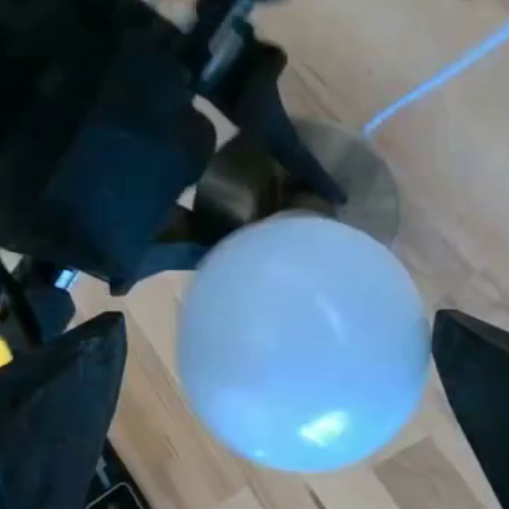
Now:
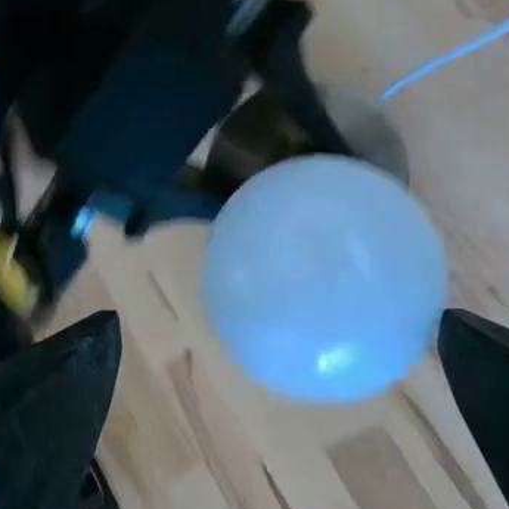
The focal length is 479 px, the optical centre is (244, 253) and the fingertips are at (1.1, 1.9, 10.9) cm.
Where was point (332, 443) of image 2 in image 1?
[380, 460]
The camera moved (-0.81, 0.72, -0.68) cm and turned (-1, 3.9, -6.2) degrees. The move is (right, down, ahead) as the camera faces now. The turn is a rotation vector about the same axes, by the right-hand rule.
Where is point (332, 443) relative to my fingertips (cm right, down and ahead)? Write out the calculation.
Match in image 1: (380, 460)
Lens distortion: small
Corrected for the turn = (380, 460) rotated by (1, -3.9, 6.2) degrees = (323, 459)
Disparity in y = 459 − 443 = 16 px
Pixels from centre = 459 − 253 = 206 px
Depth = (focal length × move down − pixels from centre × move ahead) / disparity = (479 × 0.72 − 206 × (-0.68)) / 16 = (344.88 − (-140.08)) / 16 = 484.96 / 16 = 30.3 cm
Right of the camera = (x − centre x) × depth / focal length = (332 − 244) × 30.3 / 479 = 5.6 cm
Down from the camera = (y − centre y) × depth / focal length = (443 − 253) × 30.3 / 479 = 12.0 cm
From the fingertips = (right, down, depth) − fingertips = (5.6, 12.0, 30.3) − (1.1, 1.9, 10.9) = (4.5, 10.1, 19.4) cm
Would the fingertips close on that exact spot? no
